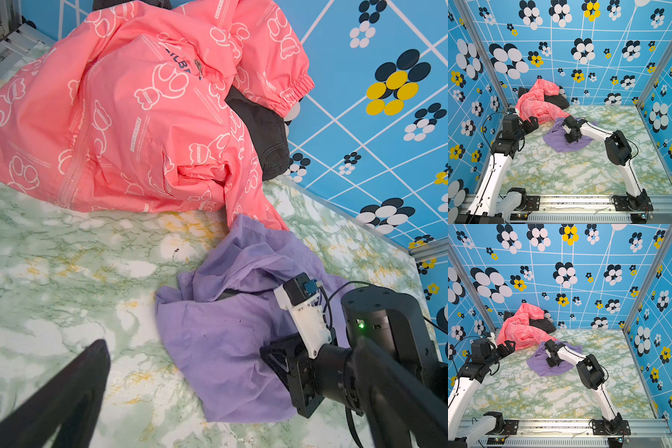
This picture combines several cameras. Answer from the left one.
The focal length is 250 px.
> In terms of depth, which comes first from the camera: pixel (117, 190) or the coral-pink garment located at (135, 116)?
I'd say the coral-pink garment located at (135, 116).
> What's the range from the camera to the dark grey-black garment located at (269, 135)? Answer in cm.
Its depth is about 49.3 cm.
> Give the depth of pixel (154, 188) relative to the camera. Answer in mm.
It's about 338 mm away.
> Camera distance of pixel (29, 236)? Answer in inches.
Close to 12.5 in.
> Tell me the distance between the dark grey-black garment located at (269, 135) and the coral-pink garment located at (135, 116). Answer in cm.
28.9 cm or so.
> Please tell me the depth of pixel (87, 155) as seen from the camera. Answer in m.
0.342 m or so.
